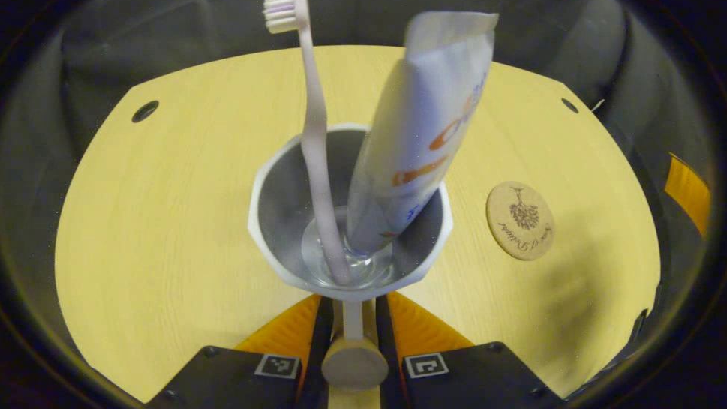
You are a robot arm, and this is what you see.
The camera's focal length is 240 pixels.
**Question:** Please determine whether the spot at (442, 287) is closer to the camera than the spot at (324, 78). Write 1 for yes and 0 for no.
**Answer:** 1

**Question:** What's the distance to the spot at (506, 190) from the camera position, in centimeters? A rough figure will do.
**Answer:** 23 cm

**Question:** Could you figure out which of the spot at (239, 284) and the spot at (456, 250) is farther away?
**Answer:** The spot at (456, 250)

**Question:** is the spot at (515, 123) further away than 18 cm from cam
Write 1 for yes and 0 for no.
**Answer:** 1

